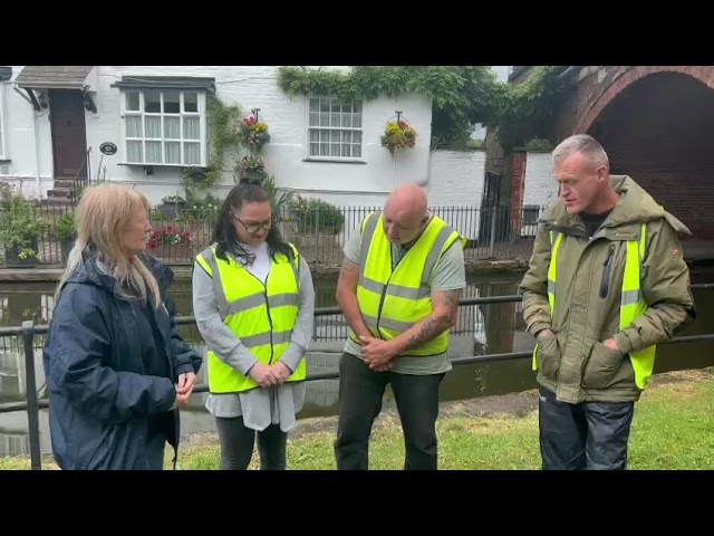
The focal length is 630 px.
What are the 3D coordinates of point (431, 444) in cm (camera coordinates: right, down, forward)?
(35, 84, 300)

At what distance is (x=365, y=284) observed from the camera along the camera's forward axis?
3012 millimetres

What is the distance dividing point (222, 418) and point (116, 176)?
16.3m

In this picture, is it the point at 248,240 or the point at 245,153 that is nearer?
the point at 248,240

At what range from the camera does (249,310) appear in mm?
2777

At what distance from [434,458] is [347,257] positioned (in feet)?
3.44

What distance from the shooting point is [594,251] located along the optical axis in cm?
264

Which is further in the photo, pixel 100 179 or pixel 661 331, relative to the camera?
pixel 100 179

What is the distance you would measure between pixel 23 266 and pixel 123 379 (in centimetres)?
1178

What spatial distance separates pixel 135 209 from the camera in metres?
2.27

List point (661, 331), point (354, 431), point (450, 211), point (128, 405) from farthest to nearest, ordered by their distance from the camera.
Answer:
point (450, 211) > point (354, 431) > point (661, 331) > point (128, 405)

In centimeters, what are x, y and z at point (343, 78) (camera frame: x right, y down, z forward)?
(-37, -497, 1658)

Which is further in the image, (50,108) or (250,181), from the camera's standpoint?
(50,108)

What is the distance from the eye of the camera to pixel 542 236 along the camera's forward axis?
291 cm

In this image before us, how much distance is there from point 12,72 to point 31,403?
16521 millimetres

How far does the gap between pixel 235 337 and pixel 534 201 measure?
15801mm

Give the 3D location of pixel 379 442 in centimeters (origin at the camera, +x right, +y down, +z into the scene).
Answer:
(15, 113, 407)

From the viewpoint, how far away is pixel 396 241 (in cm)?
293

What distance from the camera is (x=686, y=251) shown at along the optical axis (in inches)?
659

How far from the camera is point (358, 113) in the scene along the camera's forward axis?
17281 mm

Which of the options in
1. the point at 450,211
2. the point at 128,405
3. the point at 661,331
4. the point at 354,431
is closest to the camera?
the point at 128,405

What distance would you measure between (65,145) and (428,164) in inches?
399

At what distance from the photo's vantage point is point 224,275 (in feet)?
9.05
